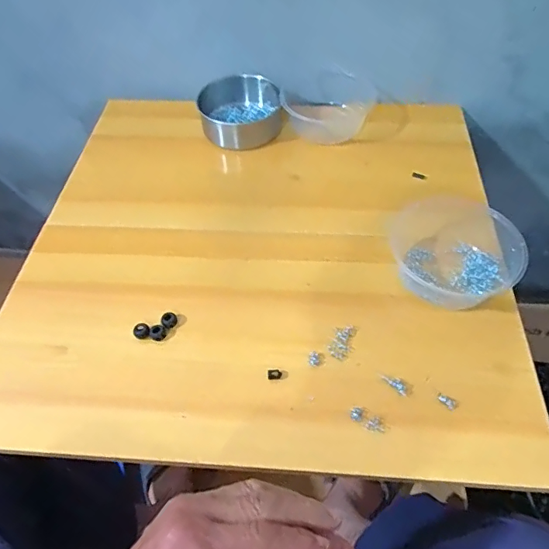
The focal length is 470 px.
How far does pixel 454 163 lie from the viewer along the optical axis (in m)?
0.648

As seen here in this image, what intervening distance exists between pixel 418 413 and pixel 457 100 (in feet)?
1.685

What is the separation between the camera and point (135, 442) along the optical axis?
448mm

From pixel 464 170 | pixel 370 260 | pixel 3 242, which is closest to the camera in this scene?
pixel 370 260

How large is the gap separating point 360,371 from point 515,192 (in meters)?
0.560

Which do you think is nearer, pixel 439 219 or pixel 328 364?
pixel 328 364

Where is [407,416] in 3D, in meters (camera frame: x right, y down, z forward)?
(0.127, 0.136, 0.446)

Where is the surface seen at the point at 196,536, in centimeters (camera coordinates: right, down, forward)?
(-4.2, 14.1, 25.2)

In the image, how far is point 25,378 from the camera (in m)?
0.481

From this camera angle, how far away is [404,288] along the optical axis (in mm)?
523

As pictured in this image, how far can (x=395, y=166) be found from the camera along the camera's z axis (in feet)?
2.140

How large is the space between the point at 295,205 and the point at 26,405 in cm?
40.5

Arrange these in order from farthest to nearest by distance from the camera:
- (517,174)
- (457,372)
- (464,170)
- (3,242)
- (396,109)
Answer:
(3,242) → (517,174) → (396,109) → (464,170) → (457,372)

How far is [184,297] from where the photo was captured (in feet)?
1.773

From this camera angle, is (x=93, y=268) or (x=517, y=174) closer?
(x=93, y=268)

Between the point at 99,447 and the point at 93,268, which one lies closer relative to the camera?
the point at 99,447

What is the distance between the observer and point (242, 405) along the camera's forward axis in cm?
45.9

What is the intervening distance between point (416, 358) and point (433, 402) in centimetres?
4.8

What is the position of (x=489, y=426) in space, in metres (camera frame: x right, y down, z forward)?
(0.201, 0.141, 0.437)

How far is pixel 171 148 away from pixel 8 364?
15.09 inches

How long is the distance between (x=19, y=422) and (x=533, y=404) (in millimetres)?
498

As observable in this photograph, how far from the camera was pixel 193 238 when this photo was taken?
58.4 centimetres

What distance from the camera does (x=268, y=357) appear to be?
0.487 meters
